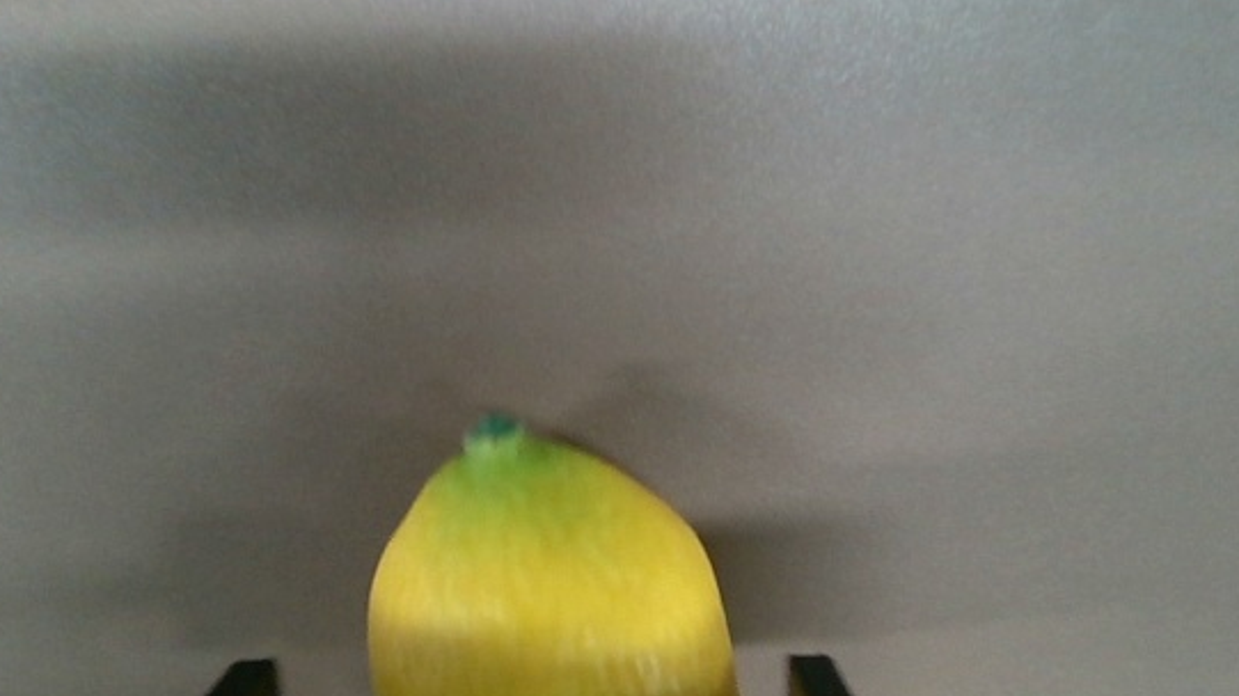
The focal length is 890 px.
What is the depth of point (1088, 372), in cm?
15.9
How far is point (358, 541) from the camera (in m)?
0.170
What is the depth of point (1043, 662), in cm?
17.9
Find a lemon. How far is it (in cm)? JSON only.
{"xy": [555, 671], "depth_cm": 12.8}
